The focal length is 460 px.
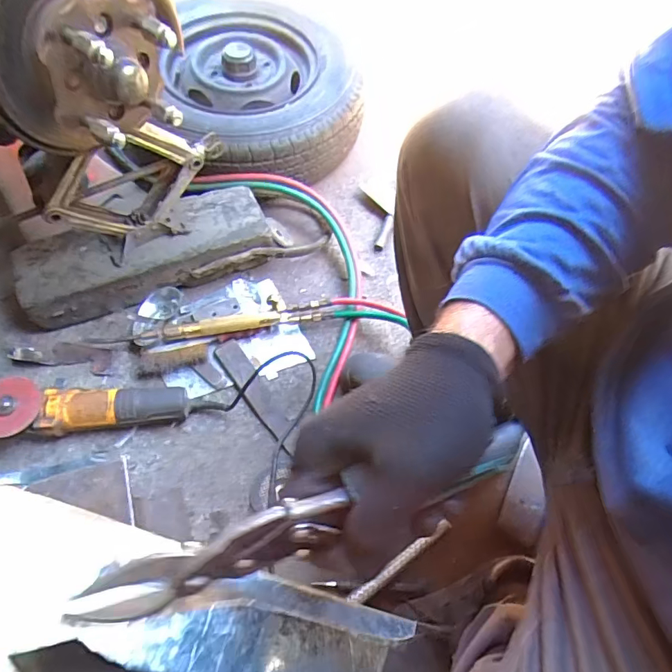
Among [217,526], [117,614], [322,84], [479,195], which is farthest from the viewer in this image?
[322,84]

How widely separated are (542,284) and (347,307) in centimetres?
57.9

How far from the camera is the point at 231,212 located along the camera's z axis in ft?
2.72

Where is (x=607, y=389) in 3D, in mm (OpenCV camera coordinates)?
(203, 40, 336)

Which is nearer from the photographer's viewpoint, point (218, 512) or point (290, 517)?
point (290, 517)

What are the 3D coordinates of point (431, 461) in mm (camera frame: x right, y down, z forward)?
(44, 57, 206)

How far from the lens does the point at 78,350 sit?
0.79 m

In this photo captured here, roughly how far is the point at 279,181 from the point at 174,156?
24.4cm

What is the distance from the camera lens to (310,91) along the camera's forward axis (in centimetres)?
98.9

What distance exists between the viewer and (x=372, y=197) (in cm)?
101.7

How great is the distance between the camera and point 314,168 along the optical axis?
3.199 feet

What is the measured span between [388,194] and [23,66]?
71.4 centimetres

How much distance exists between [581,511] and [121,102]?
1.886 ft

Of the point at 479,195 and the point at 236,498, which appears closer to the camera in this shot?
the point at 479,195

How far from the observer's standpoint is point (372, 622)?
0.920 feet

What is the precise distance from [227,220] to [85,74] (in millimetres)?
386

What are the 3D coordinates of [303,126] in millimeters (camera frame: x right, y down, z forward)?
(-64, -409, 898)

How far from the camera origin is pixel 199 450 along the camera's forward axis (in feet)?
2.40

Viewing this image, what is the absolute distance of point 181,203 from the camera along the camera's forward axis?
84.0cm

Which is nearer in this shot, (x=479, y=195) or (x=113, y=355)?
(x=479, y=195)

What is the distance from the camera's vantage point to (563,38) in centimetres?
49.5

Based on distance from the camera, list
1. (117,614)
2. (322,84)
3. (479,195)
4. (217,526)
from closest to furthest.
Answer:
(117,614) < (479,195) < (217,526) < (322,84)

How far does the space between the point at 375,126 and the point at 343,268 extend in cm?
35.9
